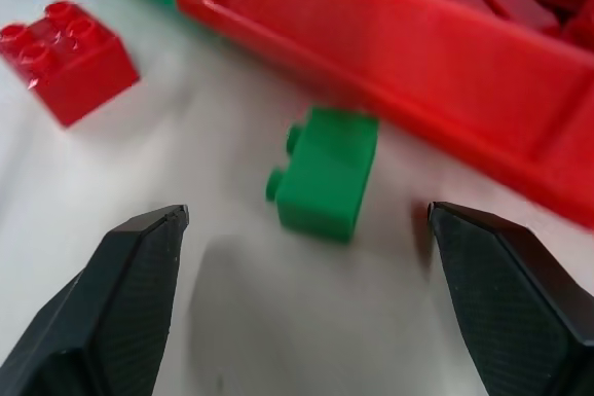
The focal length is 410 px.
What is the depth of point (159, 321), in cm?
7.8
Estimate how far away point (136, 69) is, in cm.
14.4
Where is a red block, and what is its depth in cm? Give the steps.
Position in the image: (67, 59)
Edges: (37, 20), (107, 100)
Size in the image = √((107 − 37)² + (100 − 20)²) = 106 px
Physical size ≈ 3.2 cm
Depth = focal length × physical size ÷ size in the image = 410 × 3.2 ÷ 106 = 12.4 cm
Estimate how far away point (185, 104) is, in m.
0.13
